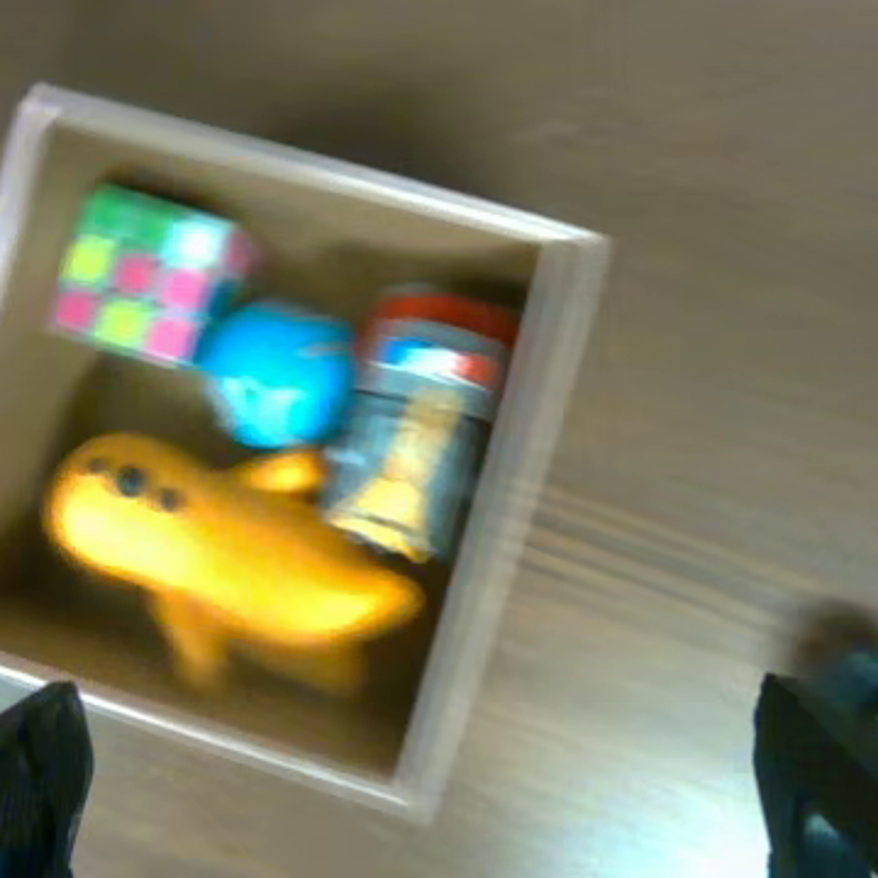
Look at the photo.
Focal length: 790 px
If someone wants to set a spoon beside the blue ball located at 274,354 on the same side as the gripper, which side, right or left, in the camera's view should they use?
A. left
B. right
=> B.
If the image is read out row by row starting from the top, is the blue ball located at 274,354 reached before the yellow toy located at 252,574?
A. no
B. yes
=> B.
